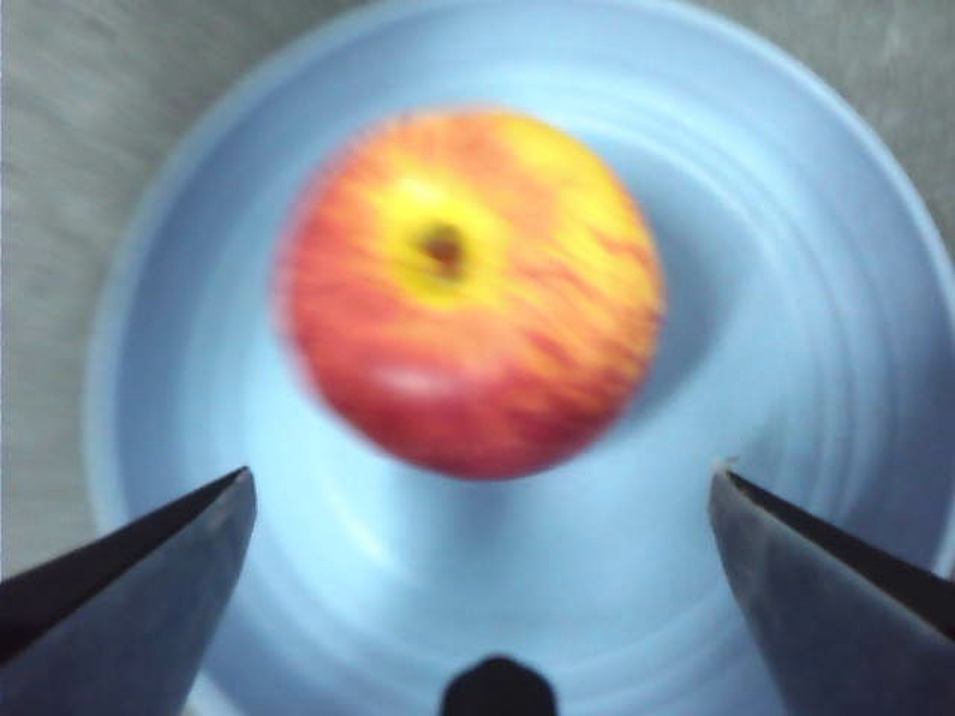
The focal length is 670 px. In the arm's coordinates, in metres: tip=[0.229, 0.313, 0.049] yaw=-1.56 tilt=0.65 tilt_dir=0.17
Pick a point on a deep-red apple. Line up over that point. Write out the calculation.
Deep-red apple: pixel (470, 291)
Spot straight below the gripper: (488, 485)
Gap right in the image ≈ 0.000 m
Gap up in the image ≈ 0.027 m
Image right, in the arm's axes = (cos(yaw), sin(yaw)) = (cos(-1.56), sin(-1.56)) = (0.011, -1.000)
Image up, in the arm's axes = (-sin(yaw), cos(yaw)) = (1.000, 0.011)
Move = gap right * image right + gap up * image up = 0.000 * (0.011, -1.000) + 0.027 * (1.000, 0.011) = (0.027, 0.000) m
Goal = tip + move = (0.229, 0.313) + (0.027, 0.000) = (0.256, 0.313) m
Length of the move = sqrt(0.027^2 + 0.000^2) = 0.027 m
Lined up already (within 0.02 m)? 0.027 >= 0.02, so no
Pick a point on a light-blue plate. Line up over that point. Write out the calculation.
Light-blue plate: pixel (791, 224)
Spot straight below the gripper: (488, 485)
Gap right in the image ≈ 0.073 m
Gap up in the image ≈ 0.067 m
Image right, in the arm's axes = (cos(yaw), sin(yaw)) = (cos(-1.56), sin(-1.56)) = (0.011, -1.000)
Image up, in the arm's axes = (-sin(yaw), cos(yaw)) = (1.000, 0.011)
Move = gap right * image right + gap up * image up = 0.073 * (0.011, -1.000) + 0.067 * (1.000, 0.011) = (0.068, -0.072) m
Goal = tip + move = (0.229, 0.313) + (0.068, -0.072) = (0.297, 0.241) m
Length of the move = sqrt(0.068^2 + (-0.072)^2) = 0.099 m
Lined up already (within 0.02 m)? 0.099 >= 0.02, so no
